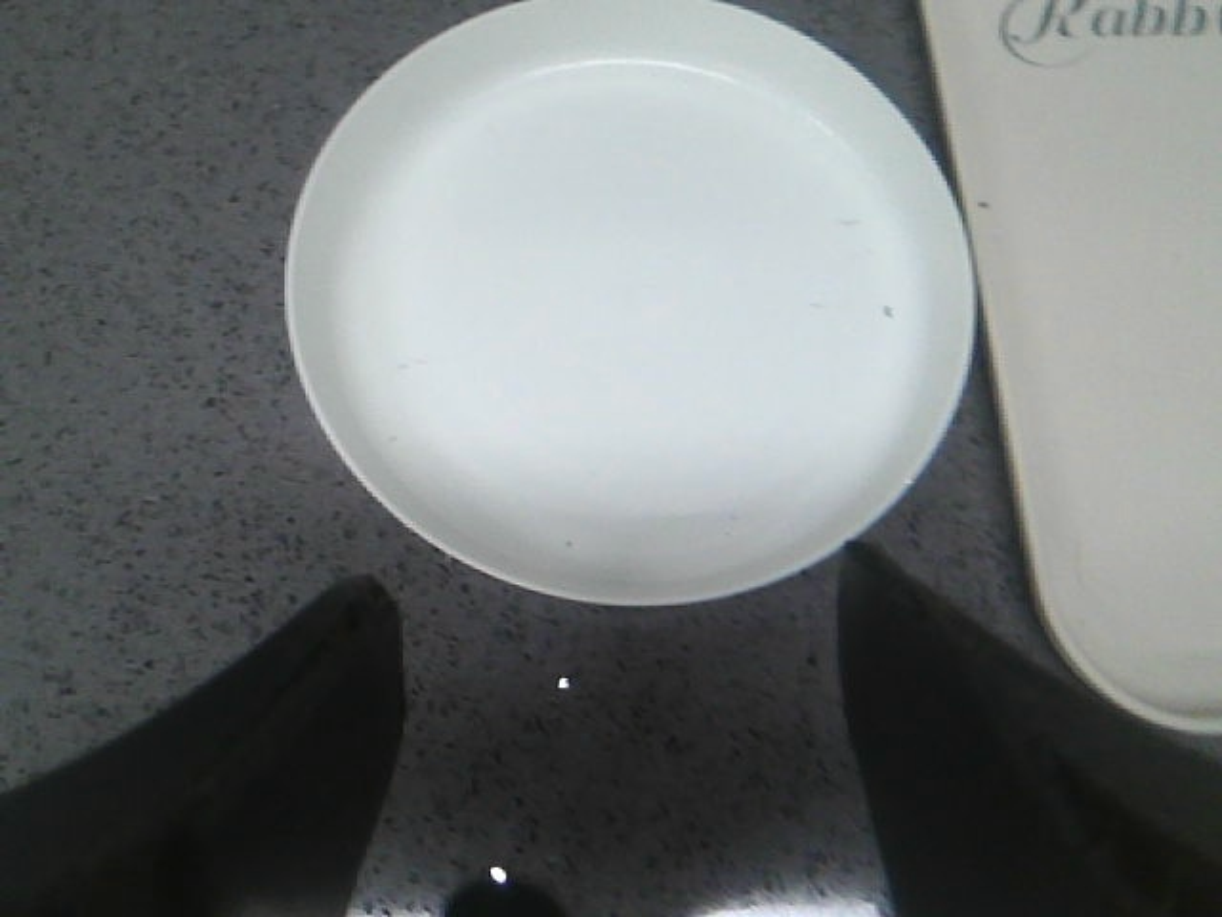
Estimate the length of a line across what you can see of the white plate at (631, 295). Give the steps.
Actual size: about 18.4 cm
Edges: (287, 301), (972, 301)
Size in the image = 972 - 287 = 685 px
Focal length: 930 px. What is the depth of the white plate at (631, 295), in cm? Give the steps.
Depth = focal length * actual size / size in the image = 930 * 18.4 / 685 = 25.0 cm
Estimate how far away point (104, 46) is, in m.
0.308
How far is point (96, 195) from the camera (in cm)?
28.8
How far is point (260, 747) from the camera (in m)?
0.078
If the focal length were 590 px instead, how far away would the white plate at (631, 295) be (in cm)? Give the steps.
Depth = focal length * actual size / size in the image = 590 * 18.4 / 685 = 15.8 cm
